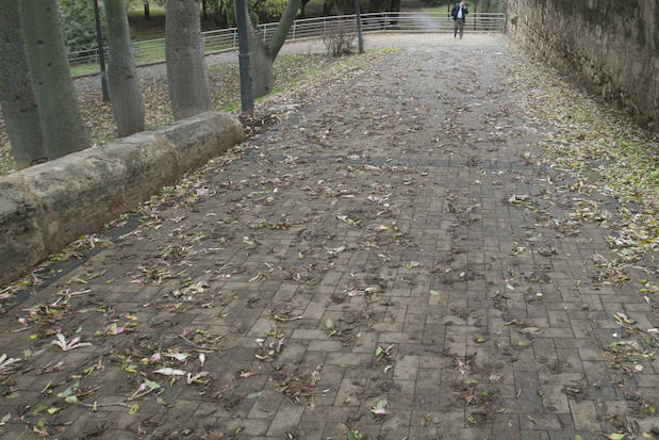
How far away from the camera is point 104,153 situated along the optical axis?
6378 mm

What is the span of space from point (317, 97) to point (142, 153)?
21.2 ft

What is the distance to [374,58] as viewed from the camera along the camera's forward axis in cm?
1935

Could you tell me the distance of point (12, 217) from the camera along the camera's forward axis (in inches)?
200

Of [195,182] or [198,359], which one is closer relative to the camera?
[198,359]

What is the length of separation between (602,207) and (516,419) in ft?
10.9

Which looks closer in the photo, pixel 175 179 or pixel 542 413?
pixel 542 413

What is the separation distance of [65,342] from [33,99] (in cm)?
929

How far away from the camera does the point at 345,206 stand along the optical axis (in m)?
6.46

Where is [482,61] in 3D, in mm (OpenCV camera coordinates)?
(4202, -4339, 17454)

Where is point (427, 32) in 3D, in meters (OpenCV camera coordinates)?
(4.72, -8.93, 30.82)

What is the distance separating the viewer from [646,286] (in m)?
4.32

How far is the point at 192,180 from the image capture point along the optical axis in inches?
296

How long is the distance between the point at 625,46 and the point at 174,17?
23.7 ft

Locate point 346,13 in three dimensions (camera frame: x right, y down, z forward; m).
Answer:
(1.08, -11.21, 35.88)

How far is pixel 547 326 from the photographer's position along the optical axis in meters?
3.97

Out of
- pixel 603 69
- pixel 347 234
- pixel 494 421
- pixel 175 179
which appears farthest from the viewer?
pixel 603 69

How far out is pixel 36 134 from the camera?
12.7 m

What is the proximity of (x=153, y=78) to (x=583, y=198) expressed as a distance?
22.0 metres

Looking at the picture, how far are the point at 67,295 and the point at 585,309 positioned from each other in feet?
11.2

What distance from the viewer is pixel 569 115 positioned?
9785 millimetres

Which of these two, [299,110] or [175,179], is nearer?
[175,179]

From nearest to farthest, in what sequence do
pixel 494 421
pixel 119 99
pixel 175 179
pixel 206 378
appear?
pixel 494 421, pixel 206 378, pixel 175 179, pixel 119 99
